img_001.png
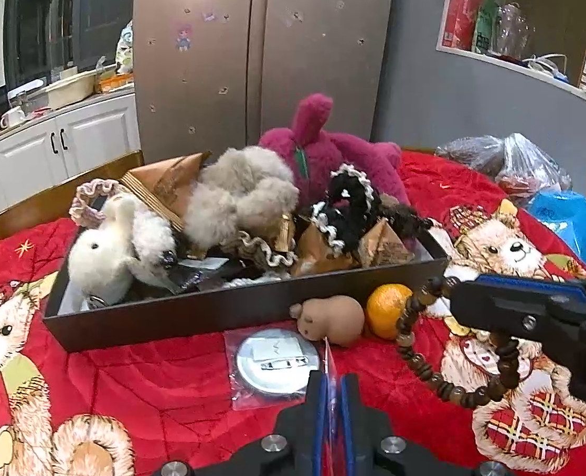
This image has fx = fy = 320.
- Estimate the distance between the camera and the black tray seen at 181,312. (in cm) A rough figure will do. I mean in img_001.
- 20 centimeters
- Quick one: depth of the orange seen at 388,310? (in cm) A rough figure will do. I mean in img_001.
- 20 centimeters
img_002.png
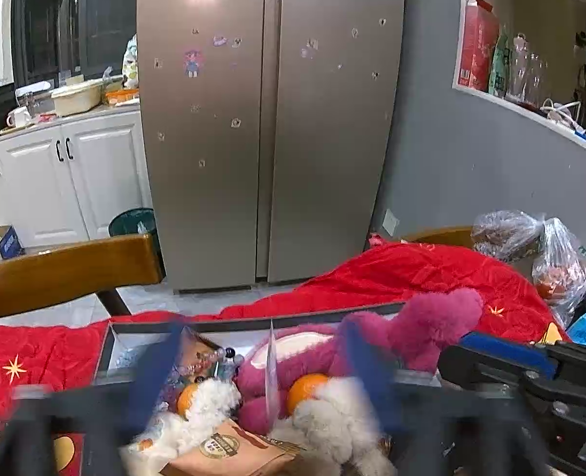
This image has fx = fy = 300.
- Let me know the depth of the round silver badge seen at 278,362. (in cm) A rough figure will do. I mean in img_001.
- 19 centimeters
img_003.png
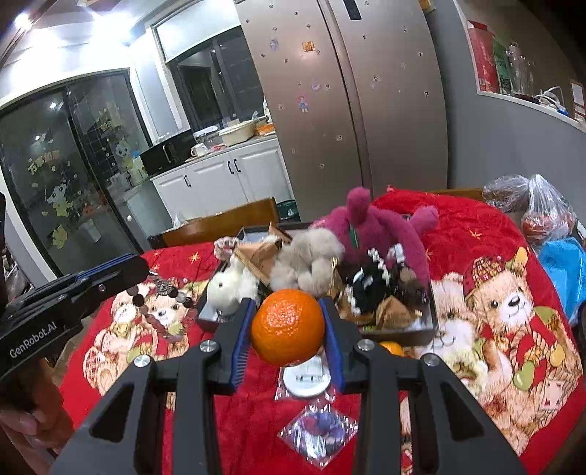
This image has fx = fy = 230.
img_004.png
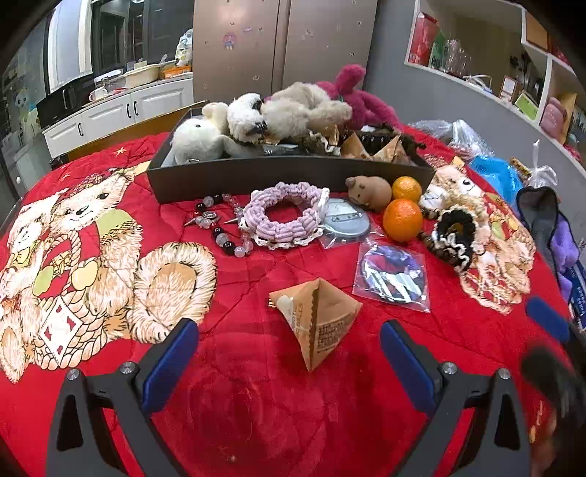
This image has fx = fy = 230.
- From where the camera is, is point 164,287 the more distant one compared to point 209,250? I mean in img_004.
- nope
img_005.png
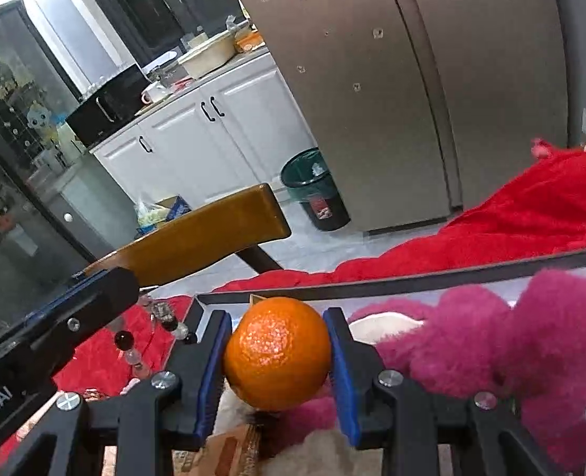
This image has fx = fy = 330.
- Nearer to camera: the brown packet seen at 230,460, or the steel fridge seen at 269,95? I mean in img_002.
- the brown packet
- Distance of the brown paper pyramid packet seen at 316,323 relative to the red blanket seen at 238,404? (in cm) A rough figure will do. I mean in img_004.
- 6 centimeters
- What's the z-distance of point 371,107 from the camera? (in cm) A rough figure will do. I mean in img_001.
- 120 centimeters
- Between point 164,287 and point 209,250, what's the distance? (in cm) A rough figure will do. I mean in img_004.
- 5 centimeters
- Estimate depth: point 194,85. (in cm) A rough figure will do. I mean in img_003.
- 164 centimeters
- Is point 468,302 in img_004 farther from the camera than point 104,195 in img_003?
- nope
